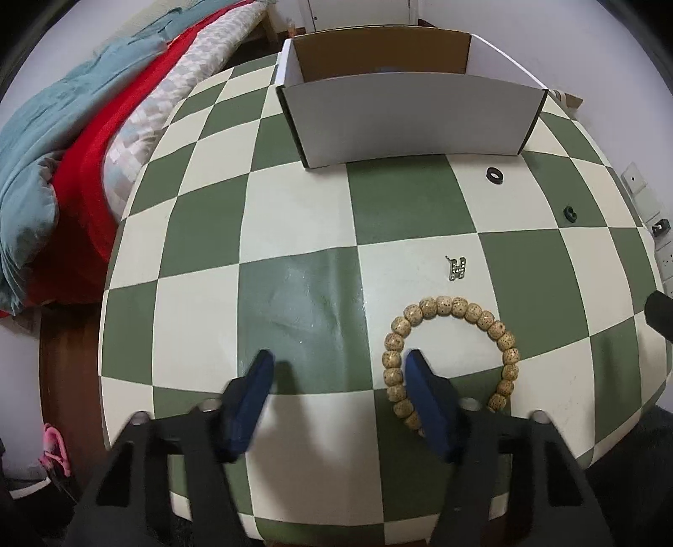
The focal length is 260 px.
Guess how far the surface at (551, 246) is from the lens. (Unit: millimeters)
The camera is 127 millimeters from the surface at (551, 246).
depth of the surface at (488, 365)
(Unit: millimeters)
Its depth is about 114 millimeters.
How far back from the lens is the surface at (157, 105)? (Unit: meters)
The depth is 0.280 meters.
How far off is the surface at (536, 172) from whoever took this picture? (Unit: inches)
5.8 inches, roughly.
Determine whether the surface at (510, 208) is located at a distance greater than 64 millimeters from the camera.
yep
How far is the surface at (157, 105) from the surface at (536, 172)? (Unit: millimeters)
approx 540 millimeters
